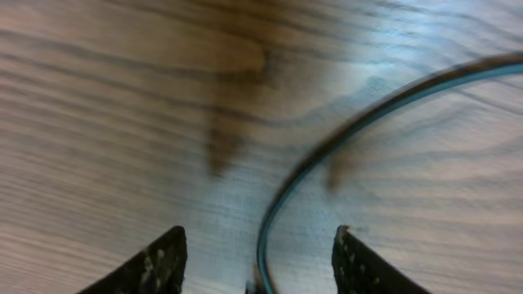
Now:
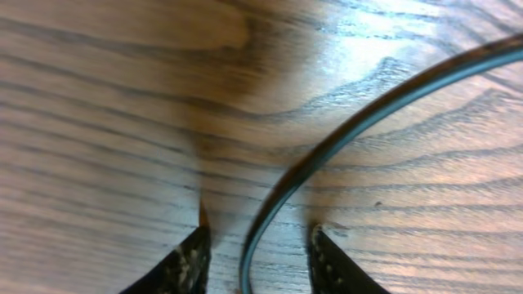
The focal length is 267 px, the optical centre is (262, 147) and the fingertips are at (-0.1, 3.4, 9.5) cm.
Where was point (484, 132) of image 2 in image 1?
[460, 137]
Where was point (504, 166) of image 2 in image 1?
[480, 166]
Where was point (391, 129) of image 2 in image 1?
[380, 133]
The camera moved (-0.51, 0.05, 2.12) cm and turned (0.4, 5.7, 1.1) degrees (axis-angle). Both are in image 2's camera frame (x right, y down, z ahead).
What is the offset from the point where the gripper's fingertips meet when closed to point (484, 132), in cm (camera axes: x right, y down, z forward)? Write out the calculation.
In image 1: (460, 137)
Lens distortion: small
Corrected for the turn = (460, 137) rotated by (-0.4, -5.7, -1.1) degrees = (421, 136)
Parallax in x = 421 − 484 = -63 px
Pixels from centre = 421 − 262 = 159 px
Depth = (focal length × move right − pixels from centre × move ahead) / parallax = (267 × (-0.51) − 159 × 2.12) / (-63) = (-136.17 − 337.08) / (-63) = -473.25 / (-63) = 7.5 cm
Right of the camera = (x − centre x) × depth / focal length = (484 − 262) × 7.5 / 267 = 6.2 cm
Down from the camera = (y − centre y) × depth / focal length = (132 − 147) × 7.5 / 267 = -0.4 cm
Offset = (right, down, depth) − fingertips = (6.2, -0.4, 7.5) − (-0.1, 3.4, 9.5) = (6.3, -3.8, -2.0) cm
Between the fingers? no
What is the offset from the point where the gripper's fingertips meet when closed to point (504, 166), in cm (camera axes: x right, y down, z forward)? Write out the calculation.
In image 1: (480, 166)
Lens distortion: small
Corrected for the turn = (480, 166) rotated by (-0.4, -5.7, -1.1) degrees = (439, 163)
Parallax in x = 439 − 504 = -65 px
Pixels from centre = 439 − 262 = 177 px
Depth = (focal length × move right − pixels from centre × move ahead) / parallax = (267 × (-0.51) − 177 × 2.12) / (-65) = (-136.17 − 375.24) / (-65) = -511.41 / (-65) = 7.9 cm
Right of the camera = (x − centre x) × depth / focal length = (504 − 262) × 7.9 / 267 = 7.2 cm
Down from the camera = (y − centre y) × depth / focal length = (166 − 147) × 7.9 / 267 = 0.6 cm
Offset = (right, down, depth) − fingertips = (7.2, 0.6, 7.9) − (-0.1, 3.4, 9.5) = (7.3, -2.8, -1.6) cm
Between the fingers? no
